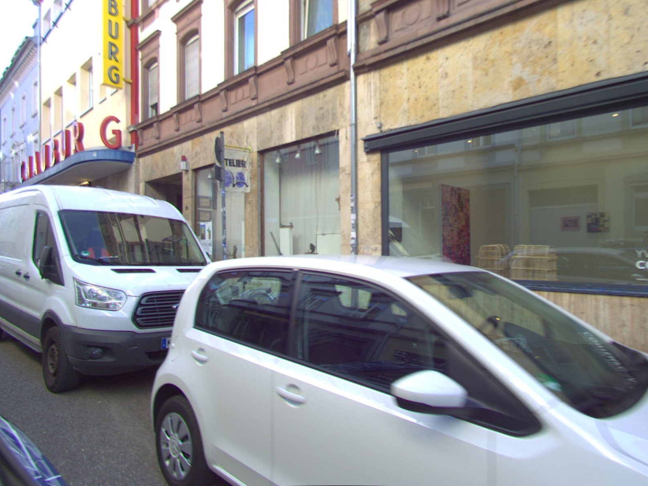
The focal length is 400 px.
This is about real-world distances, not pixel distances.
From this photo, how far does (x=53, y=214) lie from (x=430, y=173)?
20.7ft

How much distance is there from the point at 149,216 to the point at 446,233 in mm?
5705

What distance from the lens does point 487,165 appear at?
33.6ft

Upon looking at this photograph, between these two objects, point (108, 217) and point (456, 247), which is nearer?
point (108, 217)

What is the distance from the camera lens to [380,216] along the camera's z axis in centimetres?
667

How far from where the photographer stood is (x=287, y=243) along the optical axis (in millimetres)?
8999

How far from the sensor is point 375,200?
22.1 feet

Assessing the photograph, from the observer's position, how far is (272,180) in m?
9.40

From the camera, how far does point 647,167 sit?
8282 mm

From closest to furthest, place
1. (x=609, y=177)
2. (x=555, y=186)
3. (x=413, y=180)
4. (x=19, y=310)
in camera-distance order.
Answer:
(x=19, y=310) → (x=413, y=180) → (x=609, y=177) → (x=555, y=186)

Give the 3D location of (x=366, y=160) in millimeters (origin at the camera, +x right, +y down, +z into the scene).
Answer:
(736, -1373, 6841)

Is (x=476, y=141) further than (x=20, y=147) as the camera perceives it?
No

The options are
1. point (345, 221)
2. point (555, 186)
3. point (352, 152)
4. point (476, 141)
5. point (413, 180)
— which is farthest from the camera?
point (555, 186)

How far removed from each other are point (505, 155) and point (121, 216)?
9038mm

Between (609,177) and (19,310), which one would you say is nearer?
(19,310)

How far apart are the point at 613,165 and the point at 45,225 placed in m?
10.5

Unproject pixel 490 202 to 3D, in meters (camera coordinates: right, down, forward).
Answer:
(4.36, -1.04, 10.36)

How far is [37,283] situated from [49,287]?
0.40 metres

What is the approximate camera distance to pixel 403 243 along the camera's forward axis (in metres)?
7.09

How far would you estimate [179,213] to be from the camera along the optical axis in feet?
20.7

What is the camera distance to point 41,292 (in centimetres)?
470

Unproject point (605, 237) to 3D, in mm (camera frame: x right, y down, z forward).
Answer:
(6320, -130, 8791)

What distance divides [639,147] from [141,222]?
9.83 meters
